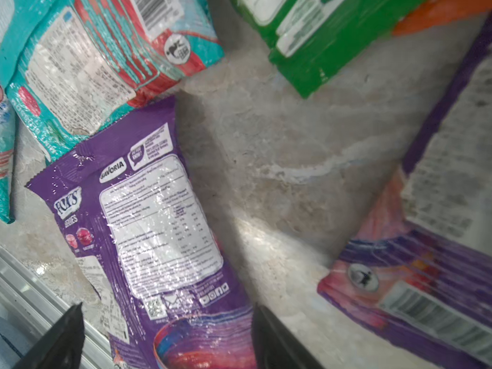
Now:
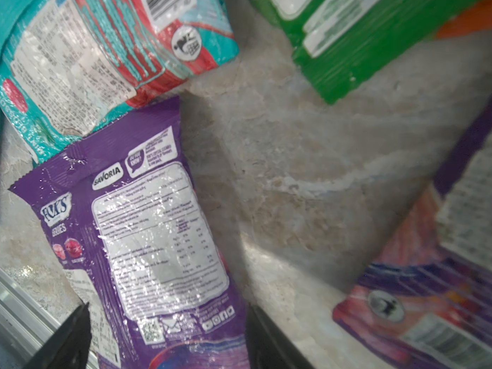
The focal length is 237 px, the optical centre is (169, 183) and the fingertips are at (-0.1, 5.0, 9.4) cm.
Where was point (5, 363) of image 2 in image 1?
[25, 348]
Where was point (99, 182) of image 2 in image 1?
[105, 176]
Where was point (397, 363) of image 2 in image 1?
[374, 328]
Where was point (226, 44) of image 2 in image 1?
[212, 48]
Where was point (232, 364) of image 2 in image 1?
[228, 336]
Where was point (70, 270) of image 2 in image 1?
[82, 258]
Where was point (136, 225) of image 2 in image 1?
[139, 213]
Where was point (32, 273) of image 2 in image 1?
[48, 264]
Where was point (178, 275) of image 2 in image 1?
[177, 255]
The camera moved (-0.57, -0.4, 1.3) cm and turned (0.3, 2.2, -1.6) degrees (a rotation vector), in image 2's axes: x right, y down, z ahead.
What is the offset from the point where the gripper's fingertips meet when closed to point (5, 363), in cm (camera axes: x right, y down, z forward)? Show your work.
Match in image 1: (25, 348)
Lens distortion: small
Without the rotation = (25, 348) rotated by (-0.3, -2.2, 1.6) degrees = (7, 350)
Shift in y = 350 - 363 = -13 px
Pixels from centre = 350 - 183 = 167 px
Depth = (focal length * move down - pixels from centre * move ahead) / shift = (237 * (-0.4) - 167 * 1.3) / (-13) = (-94.8 - 217.1) / (-13) = -311.9 / (-13) = 24.0 cm
Right of the camera ~ -16.5 cm
Down from the camera ~ 17.1 cm
From the fingertips = (right, down, depth) - fingertips = (-16.5, 17.1, 24.0) - (-0.1, 5.0, 9.4) = (-16.4, 12.1, 14.6) cm
Between the fingers? no
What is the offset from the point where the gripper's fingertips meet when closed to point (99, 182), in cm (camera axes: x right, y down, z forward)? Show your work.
Match in image 1: (105, 176)
Lens distortion: small
Without the rotation = (105, 176) rotated by (-0.3, -2.2, 1.6) degrees = (95, 175)
Shift in y = 175 - 182 = -7 px, too small to triangulate
Depth by eye ~ 12.8 cm
Right of the camera = (x - centre x) * depth / focal length = (99 - 169) * 12.8 / 237 = -3.8 cm
Down from the camera = (y - centre y) * depth / focal length = (182 - 183) * 12.8 / 237 = -0.1 cm
From the fingertips = (right, down, depth) - fingertips = (-3.8, -0.1, 12.8) - (-0.1, 5.0, 9.4) = (-3.7, -5.1, 3.4) cm
Between the fingers? no
